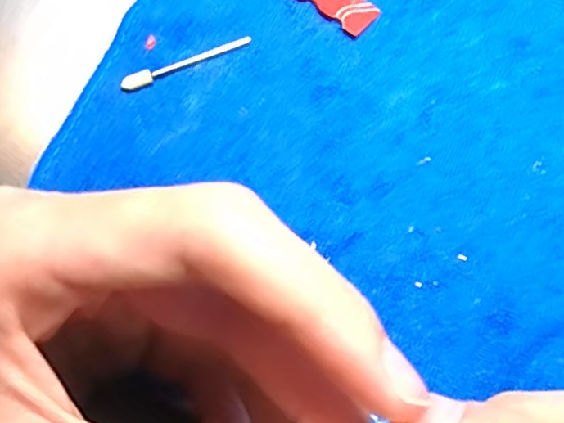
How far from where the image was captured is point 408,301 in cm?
18.1

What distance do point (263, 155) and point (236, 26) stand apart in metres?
0.052

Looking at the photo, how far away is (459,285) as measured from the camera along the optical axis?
0.181 m

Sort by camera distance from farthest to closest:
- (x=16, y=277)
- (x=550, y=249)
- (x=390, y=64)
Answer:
(x=390, y=64) > (x=550, y=249) > (x=16, y=277)

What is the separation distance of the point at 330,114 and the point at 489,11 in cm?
7.2

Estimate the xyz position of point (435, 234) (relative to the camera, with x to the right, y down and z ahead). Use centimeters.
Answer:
(4.9, 0.7, 18.7)

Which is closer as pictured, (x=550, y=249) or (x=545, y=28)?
(x=550, y=249)

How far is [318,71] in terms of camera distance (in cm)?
20.6

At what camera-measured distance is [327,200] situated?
192mm

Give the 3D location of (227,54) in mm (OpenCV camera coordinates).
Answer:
(-20, -57, 209)

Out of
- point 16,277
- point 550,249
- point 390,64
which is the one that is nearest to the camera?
point 16,277

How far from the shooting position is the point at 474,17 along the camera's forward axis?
0.210 metres

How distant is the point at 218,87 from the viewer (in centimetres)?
20.6

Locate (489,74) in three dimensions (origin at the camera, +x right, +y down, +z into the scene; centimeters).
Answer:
(7.3, -4.8, 20.3)

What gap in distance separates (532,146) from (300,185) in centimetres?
7.8

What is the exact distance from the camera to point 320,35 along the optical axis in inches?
8.29

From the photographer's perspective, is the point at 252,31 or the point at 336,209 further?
the point at 252,31

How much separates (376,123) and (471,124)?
0.106 ft

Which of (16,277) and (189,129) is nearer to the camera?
(16,277)

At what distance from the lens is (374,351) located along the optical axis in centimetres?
9.6

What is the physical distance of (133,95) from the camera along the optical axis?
8.10 inches

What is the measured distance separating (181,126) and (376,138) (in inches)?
2.65

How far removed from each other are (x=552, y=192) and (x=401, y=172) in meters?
0.049
